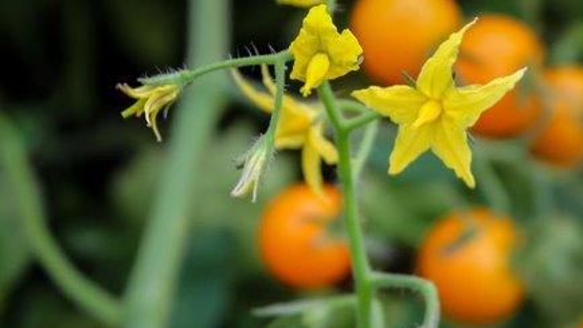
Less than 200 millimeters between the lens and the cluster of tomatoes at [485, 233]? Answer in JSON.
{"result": false}

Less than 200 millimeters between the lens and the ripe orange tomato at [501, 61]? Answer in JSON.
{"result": false}

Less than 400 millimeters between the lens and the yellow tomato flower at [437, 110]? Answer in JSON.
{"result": true}

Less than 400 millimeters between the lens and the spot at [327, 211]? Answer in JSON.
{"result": true}

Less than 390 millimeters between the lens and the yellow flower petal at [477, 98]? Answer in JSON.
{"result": true}

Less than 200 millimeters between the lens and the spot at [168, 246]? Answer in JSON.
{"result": false}

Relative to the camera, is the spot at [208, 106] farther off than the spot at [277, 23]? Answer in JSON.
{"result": false}

